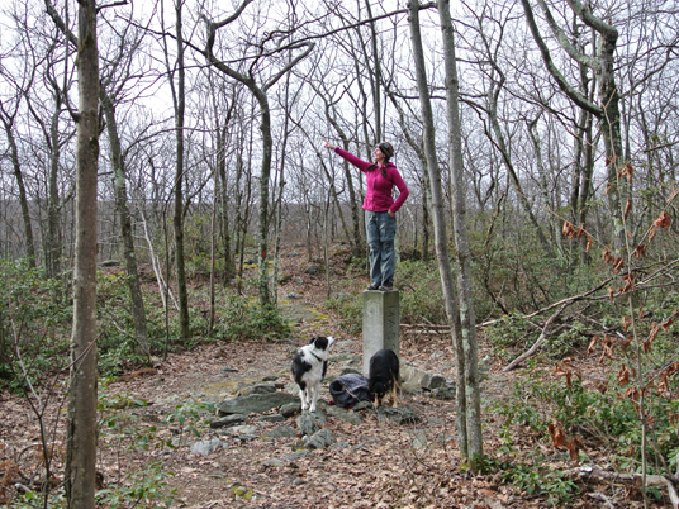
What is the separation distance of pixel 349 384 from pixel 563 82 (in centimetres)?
618

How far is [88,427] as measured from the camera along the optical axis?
2193 mm

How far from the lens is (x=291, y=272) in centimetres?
2227

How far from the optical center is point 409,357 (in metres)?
9.43

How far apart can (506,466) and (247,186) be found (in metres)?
17.2

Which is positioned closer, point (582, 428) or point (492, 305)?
point (582, 428)

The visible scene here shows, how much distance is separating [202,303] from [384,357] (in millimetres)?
8595

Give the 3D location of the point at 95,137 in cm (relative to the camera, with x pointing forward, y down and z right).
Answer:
(225, -58, -121)

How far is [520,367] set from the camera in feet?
25.3

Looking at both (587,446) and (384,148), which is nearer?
(587,446)

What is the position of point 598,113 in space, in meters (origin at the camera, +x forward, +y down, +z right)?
(7.02, -2.16, 3.97)

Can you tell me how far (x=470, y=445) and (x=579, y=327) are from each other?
7.78 ft

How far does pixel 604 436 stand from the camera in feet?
12.7

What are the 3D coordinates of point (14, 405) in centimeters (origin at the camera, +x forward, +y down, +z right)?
(625, 210, -450)

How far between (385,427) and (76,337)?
4.12m

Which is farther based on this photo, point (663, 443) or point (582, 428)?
point (582, 428)

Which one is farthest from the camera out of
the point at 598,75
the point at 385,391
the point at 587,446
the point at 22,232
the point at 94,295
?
the point at 22,232

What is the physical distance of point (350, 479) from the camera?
4.21 meters

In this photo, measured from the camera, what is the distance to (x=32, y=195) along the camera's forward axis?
21.0 m

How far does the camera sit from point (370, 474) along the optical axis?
4.26 m

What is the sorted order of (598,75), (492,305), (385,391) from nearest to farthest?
1. (385,391)
2. (598,75)
3. (492,305)

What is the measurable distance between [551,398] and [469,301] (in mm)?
1360

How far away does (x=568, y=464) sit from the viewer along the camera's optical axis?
146 inches
